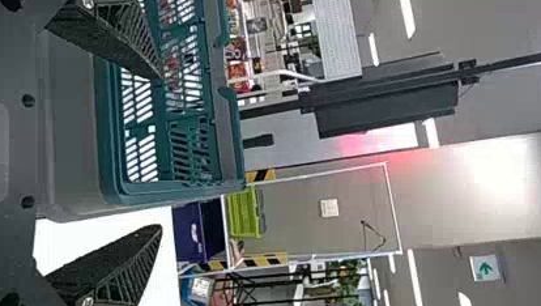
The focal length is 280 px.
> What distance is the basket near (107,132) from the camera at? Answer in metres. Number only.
0.19
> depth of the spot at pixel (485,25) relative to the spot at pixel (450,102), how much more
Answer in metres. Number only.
1.03
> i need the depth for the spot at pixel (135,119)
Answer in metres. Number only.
0.52
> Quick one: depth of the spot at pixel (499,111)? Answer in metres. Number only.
2.31
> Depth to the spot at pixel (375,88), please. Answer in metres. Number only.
1.37
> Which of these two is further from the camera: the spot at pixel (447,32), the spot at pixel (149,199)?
spot at pixel (447,32)
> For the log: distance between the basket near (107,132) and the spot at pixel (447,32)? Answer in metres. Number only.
3.66
